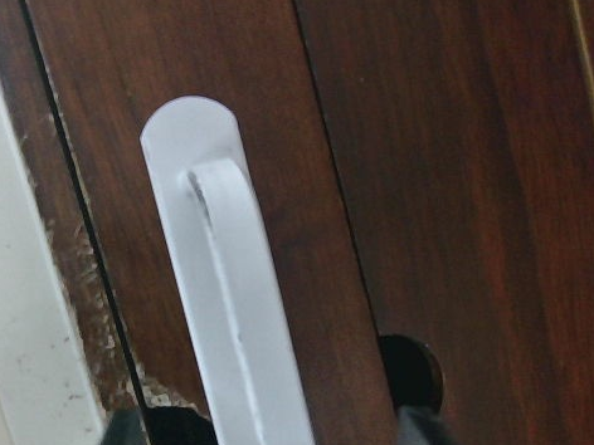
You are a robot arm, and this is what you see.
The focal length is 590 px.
Current distance from fingertips to the white bar handle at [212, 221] in m? A rough figure will do. Return JSON.
Answer:
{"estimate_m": 0.06}
